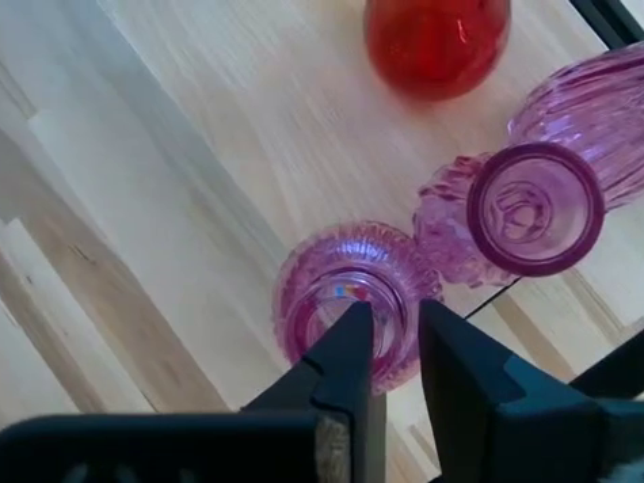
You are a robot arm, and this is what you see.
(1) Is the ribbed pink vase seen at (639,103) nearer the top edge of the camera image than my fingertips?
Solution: yes
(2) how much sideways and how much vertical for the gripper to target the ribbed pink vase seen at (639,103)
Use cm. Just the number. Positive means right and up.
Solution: 7.8, 4.9
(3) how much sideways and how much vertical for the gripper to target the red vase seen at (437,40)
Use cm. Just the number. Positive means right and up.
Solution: 2.3, 7.1
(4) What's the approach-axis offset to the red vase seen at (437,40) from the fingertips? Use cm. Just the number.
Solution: 10.6
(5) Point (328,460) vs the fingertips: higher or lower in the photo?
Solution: lower
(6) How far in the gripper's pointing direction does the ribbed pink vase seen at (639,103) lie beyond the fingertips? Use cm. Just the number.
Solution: 4.8
